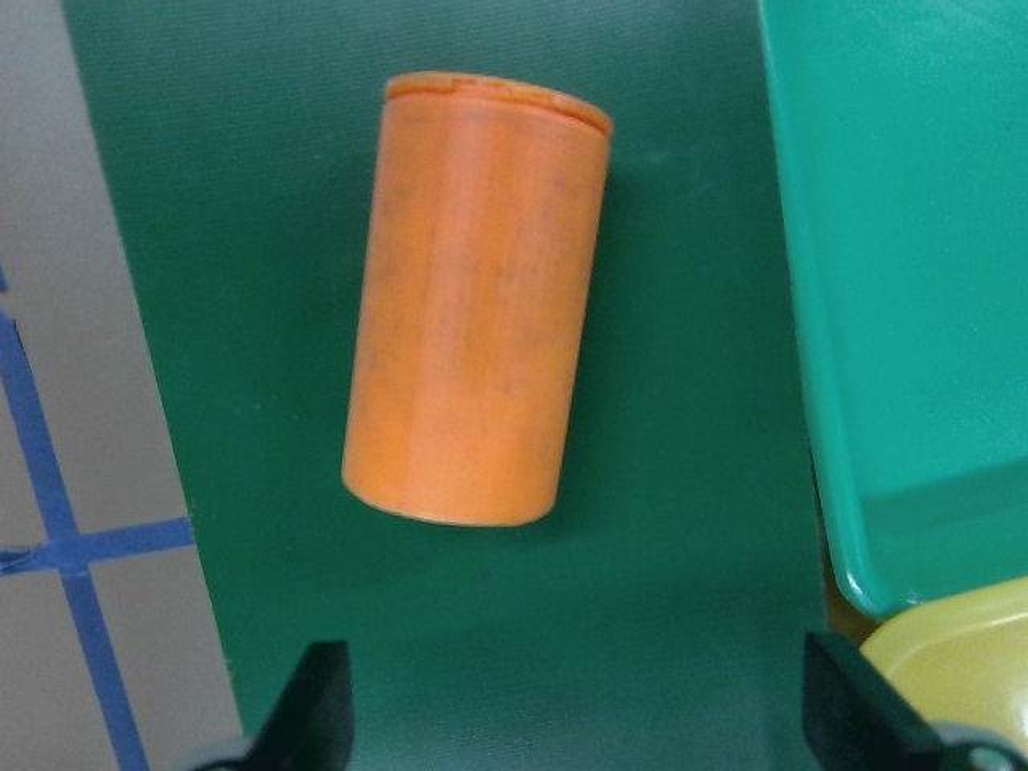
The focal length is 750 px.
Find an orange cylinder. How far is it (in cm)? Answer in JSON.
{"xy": [490, 172], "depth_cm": 13.2}
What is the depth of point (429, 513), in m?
0.142
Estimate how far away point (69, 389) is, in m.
0.239
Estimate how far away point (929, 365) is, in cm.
24.9
